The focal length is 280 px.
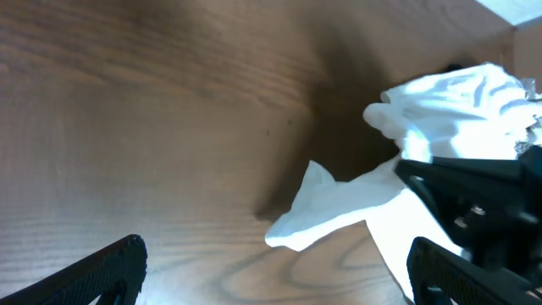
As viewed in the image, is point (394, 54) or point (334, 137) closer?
point (334, 137)

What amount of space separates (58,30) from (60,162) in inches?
4.75

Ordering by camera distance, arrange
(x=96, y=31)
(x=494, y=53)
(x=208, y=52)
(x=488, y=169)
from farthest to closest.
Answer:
1. (x=494, y=53)
2. (x=208, y=52)
3. (x=96, y=31)
4. (x=488, y=169)

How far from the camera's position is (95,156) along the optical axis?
0.855 feet

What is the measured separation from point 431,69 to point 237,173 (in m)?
0.486

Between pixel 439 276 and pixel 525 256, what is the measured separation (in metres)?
0.145

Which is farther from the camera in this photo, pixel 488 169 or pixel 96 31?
pixel 96 31

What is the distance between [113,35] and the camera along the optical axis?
0.896 feet

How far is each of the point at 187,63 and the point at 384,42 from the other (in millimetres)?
366

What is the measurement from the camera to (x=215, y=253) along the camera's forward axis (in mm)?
317

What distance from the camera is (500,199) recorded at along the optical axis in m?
0.175

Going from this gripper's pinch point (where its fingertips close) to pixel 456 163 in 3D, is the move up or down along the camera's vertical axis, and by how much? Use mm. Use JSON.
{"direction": "up", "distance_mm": 26}

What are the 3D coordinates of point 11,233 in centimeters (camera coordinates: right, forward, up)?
(-21.9, 22.8, -6.7)

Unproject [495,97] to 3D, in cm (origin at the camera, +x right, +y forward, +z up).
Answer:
(46.4, 56.7, 11.5)

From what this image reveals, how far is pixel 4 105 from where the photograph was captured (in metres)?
0.229

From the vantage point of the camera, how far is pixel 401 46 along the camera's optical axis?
1.709ft

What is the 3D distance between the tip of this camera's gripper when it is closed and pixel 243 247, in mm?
256

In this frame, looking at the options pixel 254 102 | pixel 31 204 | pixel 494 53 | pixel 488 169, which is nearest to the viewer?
pixel 488 169

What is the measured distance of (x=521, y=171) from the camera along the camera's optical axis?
0.184 m

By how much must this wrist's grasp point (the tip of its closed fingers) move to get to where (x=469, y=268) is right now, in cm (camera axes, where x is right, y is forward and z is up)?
(5.1, -2.5, 0.4)

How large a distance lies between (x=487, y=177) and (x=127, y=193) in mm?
308

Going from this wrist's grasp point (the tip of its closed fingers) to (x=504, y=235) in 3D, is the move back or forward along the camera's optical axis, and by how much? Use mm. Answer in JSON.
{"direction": "forward", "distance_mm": 87}

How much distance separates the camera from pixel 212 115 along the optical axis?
1.060 ft

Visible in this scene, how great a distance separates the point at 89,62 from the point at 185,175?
144mm

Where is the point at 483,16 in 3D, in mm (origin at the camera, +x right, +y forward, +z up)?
(547, 710, 357)

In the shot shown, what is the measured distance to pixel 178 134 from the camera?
11.87 inches

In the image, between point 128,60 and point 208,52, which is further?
point 208,52
